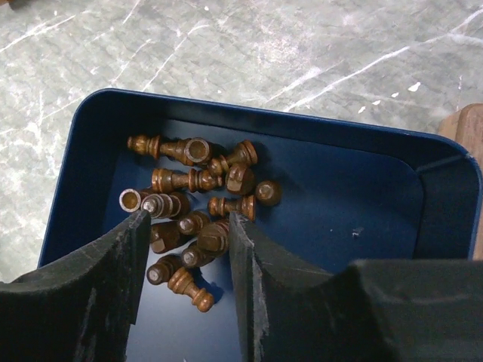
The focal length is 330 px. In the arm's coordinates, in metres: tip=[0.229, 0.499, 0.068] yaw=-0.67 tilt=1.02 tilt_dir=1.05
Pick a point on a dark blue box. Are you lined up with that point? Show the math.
Dark blue box: pixel (358, 212)
Where the gripper would land if lowered vertically: (206, 221)
Gap right in the image ≈ 0.083 m
Gap up in the image ≈ 0.005 m
Image right, in the arm's axes = (cos(yaw), sin(yaw)) = (cos(-0.67), sin(-0.67)) = (0.784, -0.621)
Image up, in the arm's axes = (-sin(yaw), cos(yaw)) = (0.621, 0.784)
Move = gap right × image right + gap up × image up = 0.083 × (0.784, -0.621) + 0.005 × (0.621, 0.784) = (0.068, -0.048) m
Target = tip + move = (0.229, 0.499) + (0.068, -0.048) = (0.297, 0.451) m
Distance to move = √(0.068² + (-0.048)²) = 0.083 m
Lined up (within 0.02 m)? 0.083 ≥ 0.02, so no
